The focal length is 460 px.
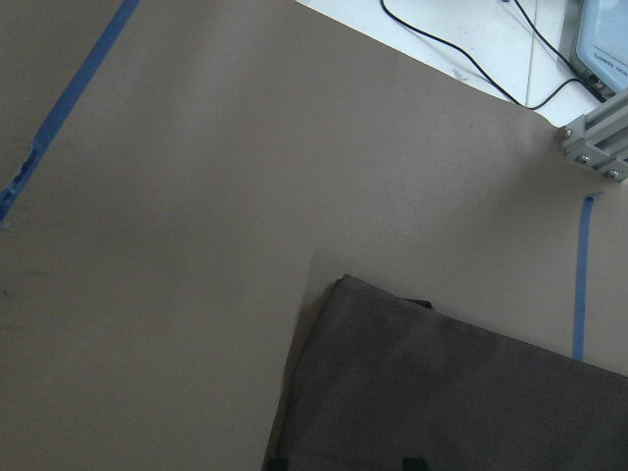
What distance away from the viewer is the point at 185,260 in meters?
0.28

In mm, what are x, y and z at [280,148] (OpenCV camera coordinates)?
(-24, -63, 323)

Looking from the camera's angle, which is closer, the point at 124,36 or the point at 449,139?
the point at 124,36

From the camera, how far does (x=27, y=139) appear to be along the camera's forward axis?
0.893ft

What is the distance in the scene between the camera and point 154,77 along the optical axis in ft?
1.02

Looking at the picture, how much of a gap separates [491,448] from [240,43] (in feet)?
1.10

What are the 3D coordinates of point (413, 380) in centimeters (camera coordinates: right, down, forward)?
(6.5, 9.3, 29.8)

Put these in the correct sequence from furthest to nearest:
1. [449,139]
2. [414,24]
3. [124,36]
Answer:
[414,24], [449,139], [124,36]

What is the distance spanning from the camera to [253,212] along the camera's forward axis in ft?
0.99

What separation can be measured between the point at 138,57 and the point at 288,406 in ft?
0.82

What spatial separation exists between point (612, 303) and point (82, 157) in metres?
0.41

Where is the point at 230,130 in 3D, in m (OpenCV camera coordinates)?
(-0.058, -0.074, 0.315)

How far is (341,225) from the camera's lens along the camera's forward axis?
31.9cm

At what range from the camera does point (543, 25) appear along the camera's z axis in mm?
634

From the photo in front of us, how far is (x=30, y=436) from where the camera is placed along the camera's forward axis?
0.23 meters

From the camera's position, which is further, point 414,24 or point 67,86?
point 414,24

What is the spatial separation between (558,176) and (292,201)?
0.804ft

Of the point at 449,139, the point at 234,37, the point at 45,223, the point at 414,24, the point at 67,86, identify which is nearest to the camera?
the point at 45,223

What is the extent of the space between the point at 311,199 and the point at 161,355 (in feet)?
0.46

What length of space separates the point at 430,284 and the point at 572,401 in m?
0.14

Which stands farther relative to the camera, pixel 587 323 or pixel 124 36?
pixel 587 323

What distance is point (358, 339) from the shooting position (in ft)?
0.97

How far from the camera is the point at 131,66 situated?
30.8 centimetres
